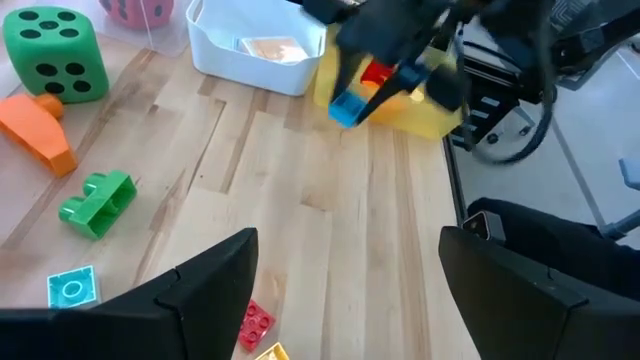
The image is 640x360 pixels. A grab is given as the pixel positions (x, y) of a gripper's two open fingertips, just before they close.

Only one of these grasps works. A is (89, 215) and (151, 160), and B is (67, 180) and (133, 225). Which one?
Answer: B

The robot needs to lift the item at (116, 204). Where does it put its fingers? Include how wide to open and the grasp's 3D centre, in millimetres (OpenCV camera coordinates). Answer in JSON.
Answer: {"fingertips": [[71, 194], [127, 217]], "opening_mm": 60, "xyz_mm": [-228, 23, 328]}

